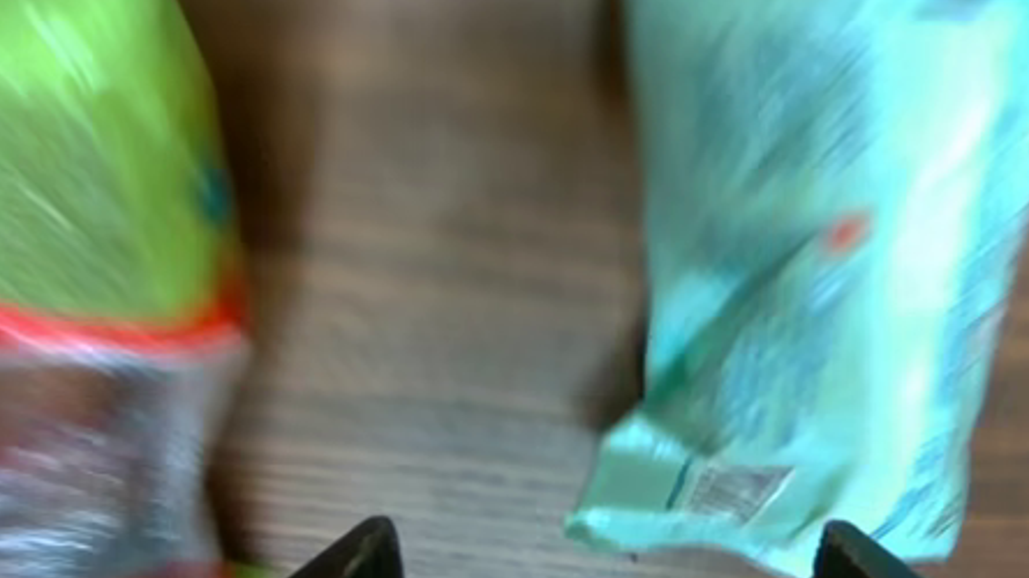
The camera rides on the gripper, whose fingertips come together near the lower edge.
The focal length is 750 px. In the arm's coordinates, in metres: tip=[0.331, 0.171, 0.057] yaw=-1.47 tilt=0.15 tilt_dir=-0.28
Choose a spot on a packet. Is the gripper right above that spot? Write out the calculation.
Packet: at (854, 77)
Where the gripper would land: (587, 362)
Offset right in the picture ≈ 0.037 m
Offset up in the picture ≈ 0.059 m
Picture right, in the arm's axes = (cos(yaw), sin(yaw)) = (cos(-1.47), sin(-1.47)) = (0.101, -0.995)
Picture up, in the arm's axes = (-sin(yaw), cos(yaw)) = (0.995, 0.101)
Move = offset right × picture right + offset up × picture up = 0.037 × (0.101, -0.995) + 0.059 × (0.995, 0.101) = (0.062, -0.031) m
Goal = tip + move = (0.331, 0.171) + (0.062, -0.031) = (0.393, 0.140) m
Distance to move = √(0.062² + (-0.031)²) = 0.069 m
Lined up (within 0.02 m)? 0.069 ≥ 0.02, so no
